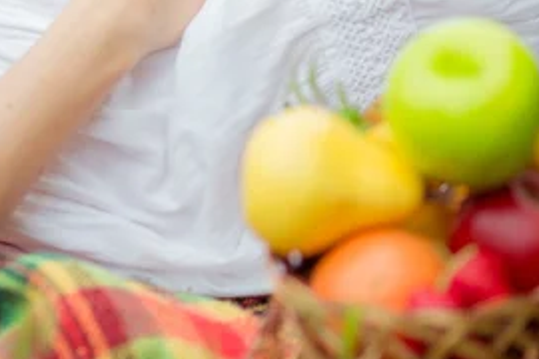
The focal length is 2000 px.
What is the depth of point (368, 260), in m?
0.960
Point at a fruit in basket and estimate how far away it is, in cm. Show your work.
Pixel: (320, 182)
Opposite edges: (242, 176), (424, 188)
Size in the image = √((424 - 242)² + (188 - 176)²) = 182 px
Real size ≈ 8.7 cm
Depth = focal length · real size / size in the image = 2000 · 8.7 / 182 = 95.6 cm
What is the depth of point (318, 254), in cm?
99.5
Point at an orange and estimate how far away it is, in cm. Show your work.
Pixel: (378, 268)
Opposite edges: (310, 280), (446, 258)
Size in the image = √((446 - 310)² + (280 - 258)²) = 138 px
Real size ≈ 6.6 cm
Depth = focal length · real size / size in the image = 2000 · 6.6 / 138 = 95.7 cm
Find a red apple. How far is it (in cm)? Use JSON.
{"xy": [528, 230], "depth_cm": 93.4}
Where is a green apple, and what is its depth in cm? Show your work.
Pixel: (466, 102)
Opposite edges: (448, 20), (486, 188)
Size in the image = √((486 - 448)² + (188 - 20)²) = 172 px
Real size ≈ 8.1 cm
Depth = focal length · real size / size in the image = 2000 · 8.1 / 172 = 94.2 cm
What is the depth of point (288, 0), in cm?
130.0
